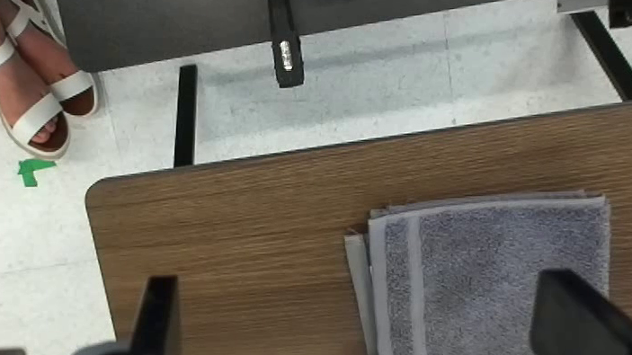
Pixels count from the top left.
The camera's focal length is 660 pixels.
distance camera to the towel at x=475, y=305 ... 524 mm.
dist the towel at x=475, y=305 to the table at x=240, y=252 ... 190 mm.
depth reading for the table at x=240, y=252 ... 535 mm.
pixel x=477, y=98 depth (from camera) ... 1223 mm.
pixel x=583, y=87 distance from viewpoint ... 1221 mm.
